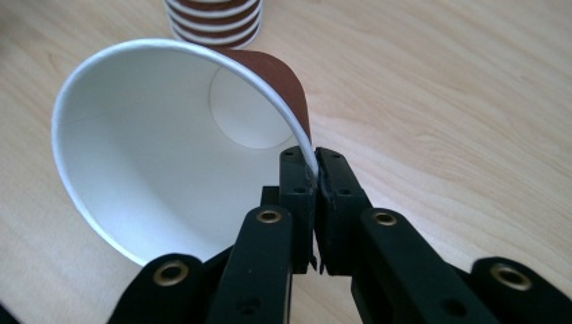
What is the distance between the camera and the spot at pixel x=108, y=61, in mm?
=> 93 millimetres
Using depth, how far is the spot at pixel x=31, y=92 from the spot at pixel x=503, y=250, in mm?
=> 400 millimetres
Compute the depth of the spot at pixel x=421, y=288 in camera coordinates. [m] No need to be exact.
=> 0.05 metres
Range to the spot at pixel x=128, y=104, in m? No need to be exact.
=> 0.13 metres
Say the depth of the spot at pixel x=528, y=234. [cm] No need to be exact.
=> 24 centimetres
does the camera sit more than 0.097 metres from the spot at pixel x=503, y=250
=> yes
